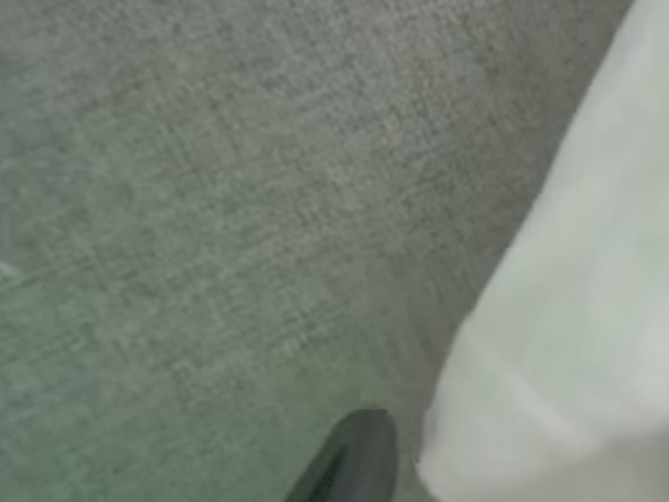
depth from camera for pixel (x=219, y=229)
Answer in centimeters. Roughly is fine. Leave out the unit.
12
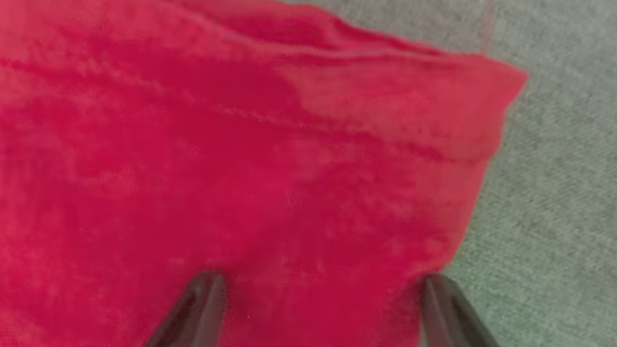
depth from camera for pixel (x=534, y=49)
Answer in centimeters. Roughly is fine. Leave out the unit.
12
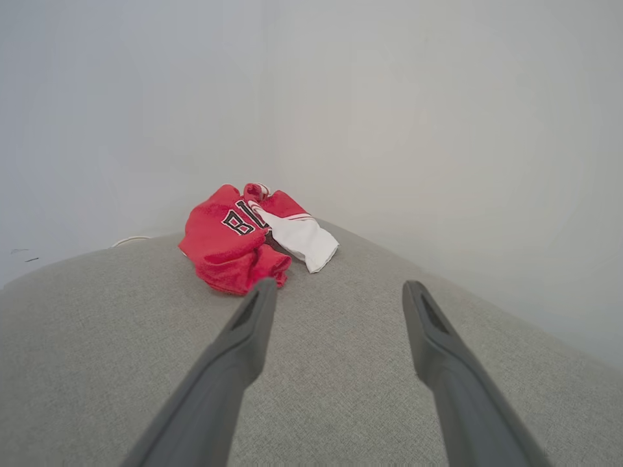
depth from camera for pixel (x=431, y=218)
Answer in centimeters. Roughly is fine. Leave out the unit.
64
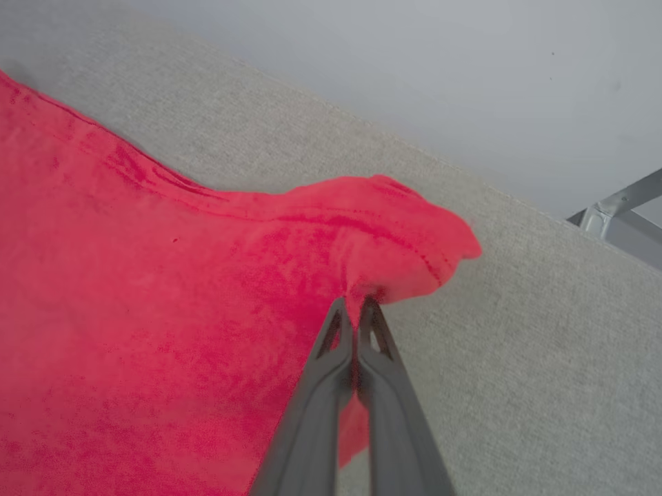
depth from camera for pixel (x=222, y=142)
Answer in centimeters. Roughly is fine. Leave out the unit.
23
